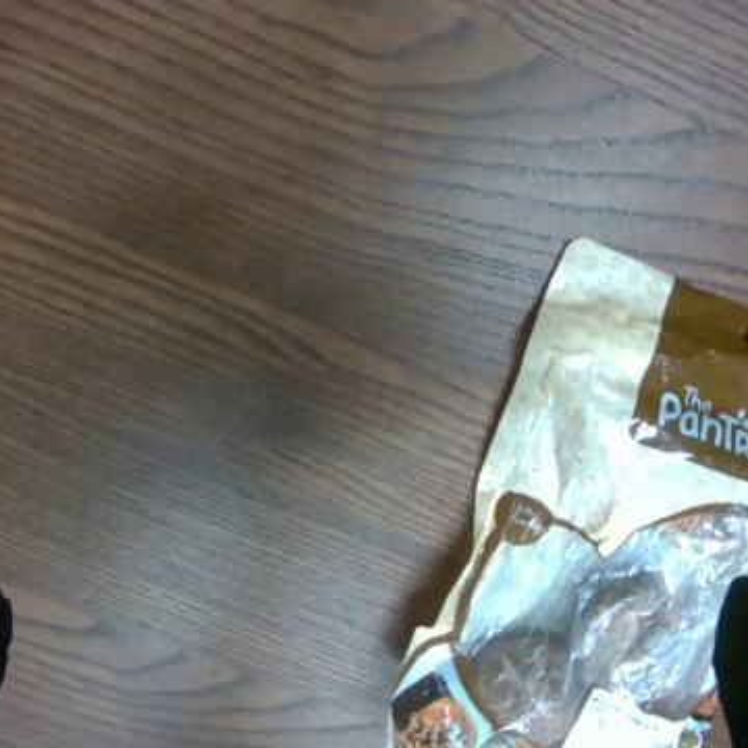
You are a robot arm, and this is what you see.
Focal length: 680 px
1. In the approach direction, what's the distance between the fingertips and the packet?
14.4 centimeters
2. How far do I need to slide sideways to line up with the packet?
Right 13.2 centimeters
